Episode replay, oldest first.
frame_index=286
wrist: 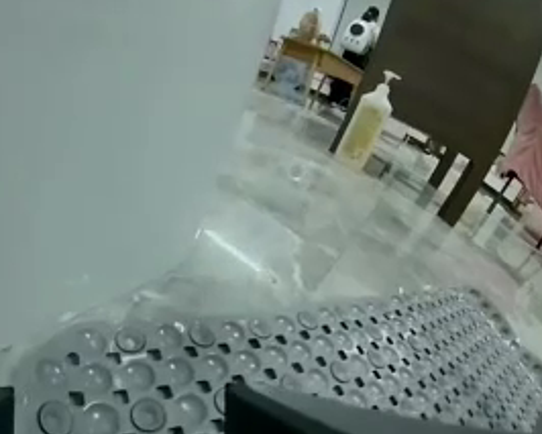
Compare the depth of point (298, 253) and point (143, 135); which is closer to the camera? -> point (143, 135)
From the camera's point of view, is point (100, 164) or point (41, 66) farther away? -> point (100, 164)
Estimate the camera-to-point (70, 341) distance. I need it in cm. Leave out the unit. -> 15.7
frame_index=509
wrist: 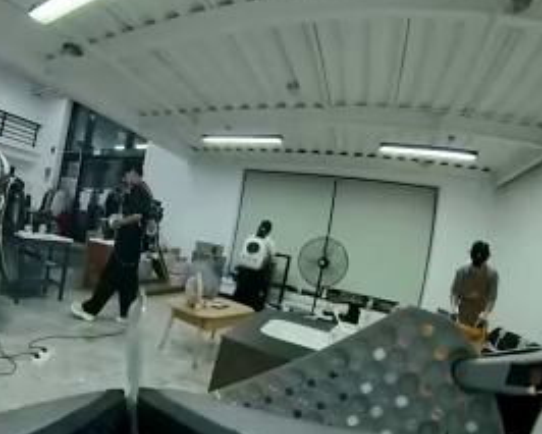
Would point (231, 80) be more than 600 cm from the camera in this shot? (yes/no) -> no
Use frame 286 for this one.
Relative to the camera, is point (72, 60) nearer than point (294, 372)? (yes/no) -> yes
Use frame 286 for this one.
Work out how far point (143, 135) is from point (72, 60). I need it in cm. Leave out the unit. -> 6.1
